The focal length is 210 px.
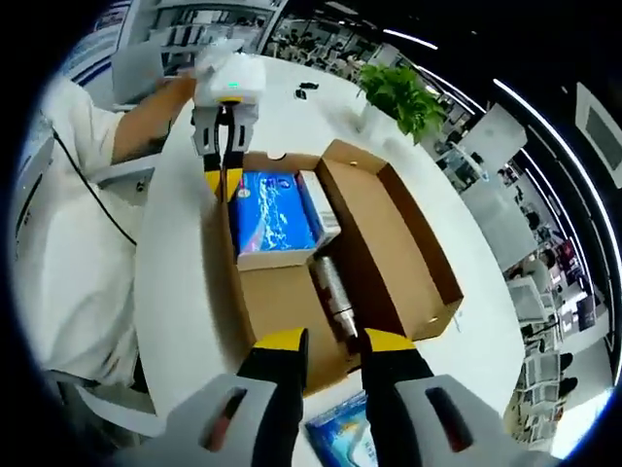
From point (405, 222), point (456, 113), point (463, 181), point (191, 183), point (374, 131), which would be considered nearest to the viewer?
point (191, 183)

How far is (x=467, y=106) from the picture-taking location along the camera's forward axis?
338.0 centimetres

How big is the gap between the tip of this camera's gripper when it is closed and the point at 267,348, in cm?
6.2

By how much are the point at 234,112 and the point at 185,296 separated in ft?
0.755

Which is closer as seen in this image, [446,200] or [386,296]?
[386,296]

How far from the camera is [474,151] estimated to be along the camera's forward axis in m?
3.622

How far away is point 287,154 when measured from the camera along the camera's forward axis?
0.920 ft

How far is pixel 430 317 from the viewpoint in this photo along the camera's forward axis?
0.253 metres

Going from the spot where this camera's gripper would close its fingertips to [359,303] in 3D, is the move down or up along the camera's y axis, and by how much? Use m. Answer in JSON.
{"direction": "down", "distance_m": 0.030}

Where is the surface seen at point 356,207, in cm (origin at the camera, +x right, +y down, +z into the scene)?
(4.0, -4.3, 28.4)

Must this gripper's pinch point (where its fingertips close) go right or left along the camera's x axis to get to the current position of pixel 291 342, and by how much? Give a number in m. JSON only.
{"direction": "left", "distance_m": 0.028}

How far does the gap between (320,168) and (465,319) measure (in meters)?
0.496

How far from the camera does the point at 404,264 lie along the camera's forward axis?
0.929 feet

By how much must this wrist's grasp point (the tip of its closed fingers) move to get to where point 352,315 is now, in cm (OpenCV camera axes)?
(2.1, 4.7, 12.7)

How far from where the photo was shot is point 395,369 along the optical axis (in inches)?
2.54

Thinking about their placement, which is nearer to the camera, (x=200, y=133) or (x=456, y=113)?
(x=200, y=133)

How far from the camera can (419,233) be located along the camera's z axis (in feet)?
1.134

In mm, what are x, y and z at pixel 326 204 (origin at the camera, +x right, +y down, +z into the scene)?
(-2, -48, 292)

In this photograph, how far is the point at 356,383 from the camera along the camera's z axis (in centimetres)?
23.2

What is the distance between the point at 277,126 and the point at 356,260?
428mm

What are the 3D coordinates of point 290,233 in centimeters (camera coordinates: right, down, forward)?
(-4.6, -0.6, 25.0)

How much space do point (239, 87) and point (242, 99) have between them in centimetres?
2.0

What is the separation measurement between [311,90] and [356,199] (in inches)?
32.82

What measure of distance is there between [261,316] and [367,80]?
0.741 meters

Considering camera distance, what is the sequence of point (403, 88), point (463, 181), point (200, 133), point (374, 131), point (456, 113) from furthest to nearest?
1. point (456, 113)
2. point (463, 181)
3. point (374, 131)
4. point (403, 88)
5. point (200, 133)

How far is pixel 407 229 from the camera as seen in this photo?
357 millimetres

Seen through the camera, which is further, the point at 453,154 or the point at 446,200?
the point at 453,154
